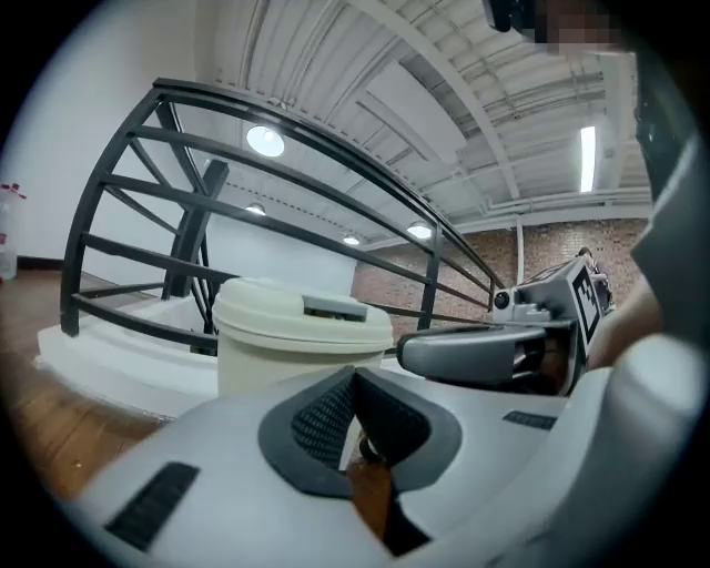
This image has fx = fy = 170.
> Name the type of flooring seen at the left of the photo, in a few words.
Brown wooden floor
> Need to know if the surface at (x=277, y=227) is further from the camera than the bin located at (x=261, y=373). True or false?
true
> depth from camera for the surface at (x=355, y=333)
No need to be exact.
16 centimetres
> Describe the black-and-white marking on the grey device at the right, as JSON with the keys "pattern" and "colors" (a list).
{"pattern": "square, blocky fiducial-style marker", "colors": ["black", "white"]}
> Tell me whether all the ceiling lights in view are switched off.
No, they're lit.
